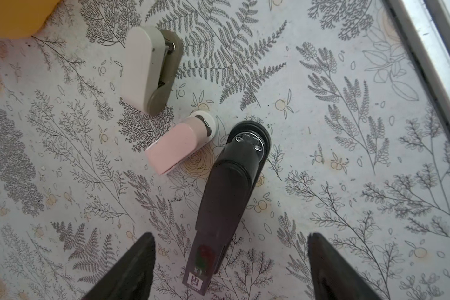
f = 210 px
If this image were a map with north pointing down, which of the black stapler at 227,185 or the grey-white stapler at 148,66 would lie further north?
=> The black stapler
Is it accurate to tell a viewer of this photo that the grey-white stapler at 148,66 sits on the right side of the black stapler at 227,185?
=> No
